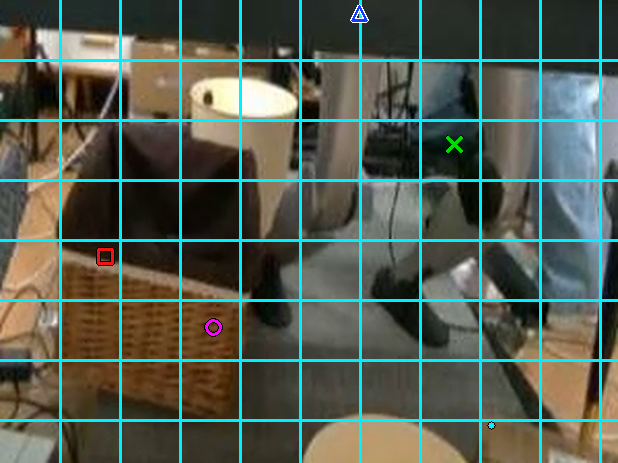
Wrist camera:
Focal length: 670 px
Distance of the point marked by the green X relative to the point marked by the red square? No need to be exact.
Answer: 56 in.
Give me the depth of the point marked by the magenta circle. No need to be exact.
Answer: 42 in.
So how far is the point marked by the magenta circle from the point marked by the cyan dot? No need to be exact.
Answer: 17 in.
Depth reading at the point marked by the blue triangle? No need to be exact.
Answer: 11 in.
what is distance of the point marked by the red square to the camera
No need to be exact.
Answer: 40 in.
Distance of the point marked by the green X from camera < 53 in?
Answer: No.
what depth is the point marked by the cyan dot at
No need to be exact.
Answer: 42 in.
